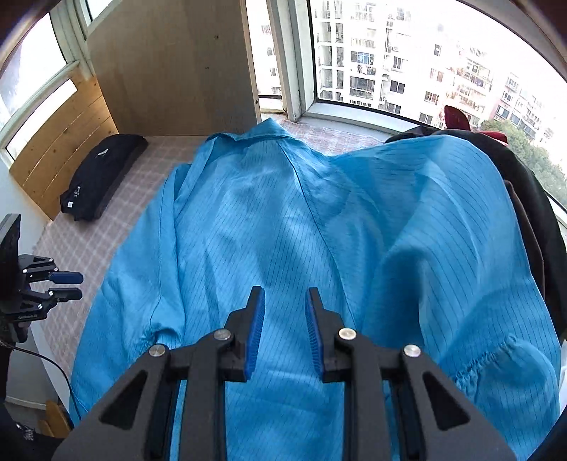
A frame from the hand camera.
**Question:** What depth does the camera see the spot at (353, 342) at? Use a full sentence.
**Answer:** The spot at (353, 342) is at a depth of 72 mm.

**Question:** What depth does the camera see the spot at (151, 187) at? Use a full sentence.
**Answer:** The spot at (151, 187) is at a depth of 370 mm.

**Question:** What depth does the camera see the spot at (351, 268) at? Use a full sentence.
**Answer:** The spot at (351, 268) is at a depth of 229 mm.

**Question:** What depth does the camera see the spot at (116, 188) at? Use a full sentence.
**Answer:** The spot at (116, 188) is at a depth of 390 mm.

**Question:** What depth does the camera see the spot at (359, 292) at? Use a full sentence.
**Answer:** The spot at (359, 292) is at a depth of 215 mm.

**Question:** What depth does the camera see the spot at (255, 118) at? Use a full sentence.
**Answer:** The spot at (255, 118) is at a depth of 346 mm.

